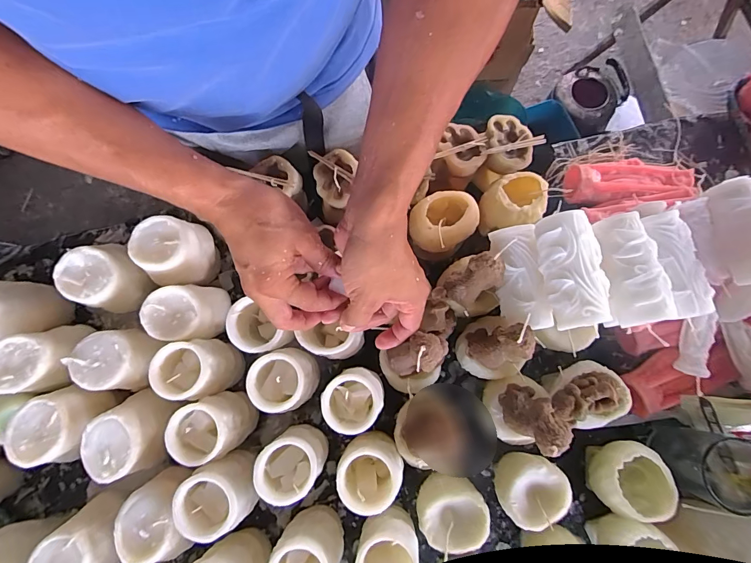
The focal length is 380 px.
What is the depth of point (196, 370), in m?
0.409
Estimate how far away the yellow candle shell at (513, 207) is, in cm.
46.9
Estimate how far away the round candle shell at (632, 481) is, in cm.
42.6
